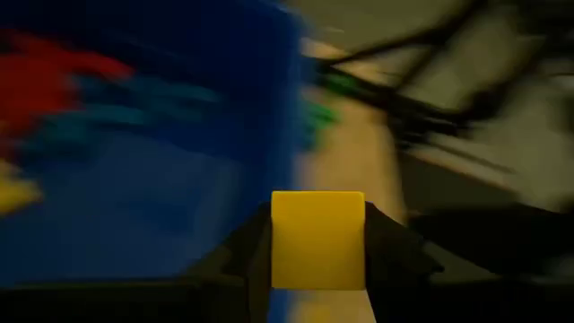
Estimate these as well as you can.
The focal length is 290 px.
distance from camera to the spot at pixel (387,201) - 57.8 centimeters
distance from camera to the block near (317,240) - 9.0 centimeters
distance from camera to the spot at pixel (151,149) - 44.1 centimeters
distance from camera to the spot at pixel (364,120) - 67.8 centimeters
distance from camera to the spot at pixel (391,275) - 7.3 centimeters
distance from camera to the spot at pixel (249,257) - 6.4 centimeters
